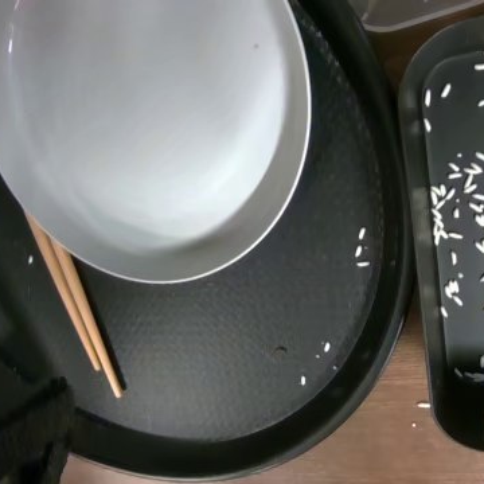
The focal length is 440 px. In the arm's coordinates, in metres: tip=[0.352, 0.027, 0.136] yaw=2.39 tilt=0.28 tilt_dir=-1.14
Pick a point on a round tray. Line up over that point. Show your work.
Round tray: at (238, 390)
Where the gripper would land: (350, 224)
Error right in the picture ≈ -0.066 m
Error up in the picture ≈ -0.117 m
Picture right, in the arm's axes = (cos(yaw), sin(yaw)) = (cos(2.39), sin(2.39)) = (-0.731, 0.683)
Picture up, in the arm's axes = (-sin(yaw), cos(yaw)) = (-0.683, -0.731)
Move = error right × picture right + error up × picture up = -0.066 × (-0.731, 0.683) + (-0.117) × (-0.683, -0.731) = (0.128, 0.040) m
New position = tip + move = (0.352, 0.027) + (0.128, 0.040) = (0.480, 0.067) m
Distance to move = √(0.128² + 0.040²) = 0.134 m
Lined up already (within 0.02 m)? 0.134 ≥ 0.02, so no
